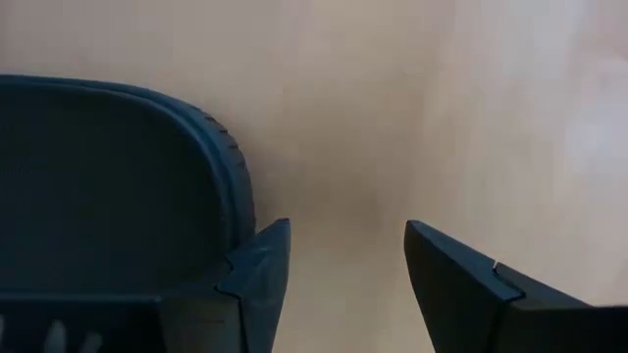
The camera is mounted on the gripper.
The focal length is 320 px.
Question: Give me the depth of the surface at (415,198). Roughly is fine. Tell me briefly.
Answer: 112 millimetres, roughly.

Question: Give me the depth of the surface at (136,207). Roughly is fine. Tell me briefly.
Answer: 111 millimetres, roughly.

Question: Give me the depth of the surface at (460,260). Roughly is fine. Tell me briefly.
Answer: 73 millimetres, roughly.

